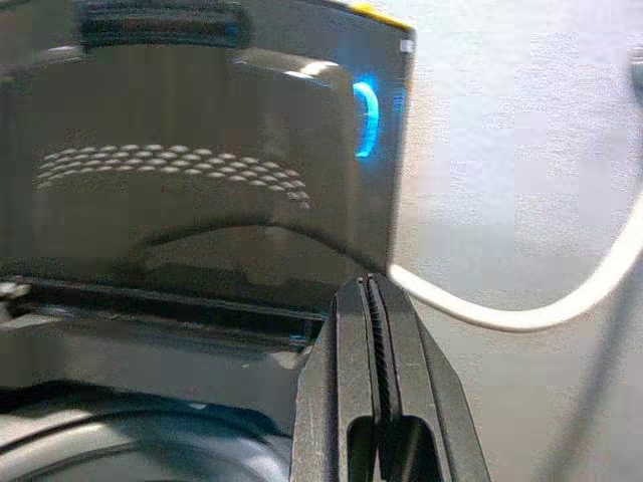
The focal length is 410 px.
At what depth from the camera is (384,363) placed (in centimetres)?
7.8

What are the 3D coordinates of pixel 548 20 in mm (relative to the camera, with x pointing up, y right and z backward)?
(242, 253, -453)

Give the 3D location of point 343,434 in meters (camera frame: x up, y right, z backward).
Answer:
(-0.032, 0.004, -0.067)

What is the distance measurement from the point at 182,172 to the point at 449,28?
33.3 centimetres

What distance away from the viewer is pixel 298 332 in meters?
0.378

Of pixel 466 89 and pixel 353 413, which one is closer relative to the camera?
pixel 353 413

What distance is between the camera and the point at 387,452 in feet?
0.240

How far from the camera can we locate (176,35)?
1.082 feet

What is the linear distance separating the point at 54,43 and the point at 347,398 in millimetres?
408

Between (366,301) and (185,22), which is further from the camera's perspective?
(185,22)

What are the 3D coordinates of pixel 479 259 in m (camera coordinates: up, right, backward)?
(-0.029, 0.197, -0.507)

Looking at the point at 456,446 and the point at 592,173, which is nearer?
the point at 456,446

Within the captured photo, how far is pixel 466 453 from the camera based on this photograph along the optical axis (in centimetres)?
6.6

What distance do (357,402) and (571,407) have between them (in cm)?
61.4

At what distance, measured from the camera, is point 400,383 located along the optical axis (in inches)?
2.85

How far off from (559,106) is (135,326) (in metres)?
0.518

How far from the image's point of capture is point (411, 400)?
70 mm

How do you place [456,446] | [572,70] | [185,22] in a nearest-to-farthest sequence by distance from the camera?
[456,446], [185,22], [572,70]

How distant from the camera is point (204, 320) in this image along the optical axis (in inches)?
15.38

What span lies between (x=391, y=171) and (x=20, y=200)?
1.178 feet

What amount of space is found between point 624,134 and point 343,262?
37.5 centimetres

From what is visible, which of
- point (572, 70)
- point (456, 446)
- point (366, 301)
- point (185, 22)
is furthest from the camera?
point (572, 70)

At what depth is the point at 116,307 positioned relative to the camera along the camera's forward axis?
0.397 metres
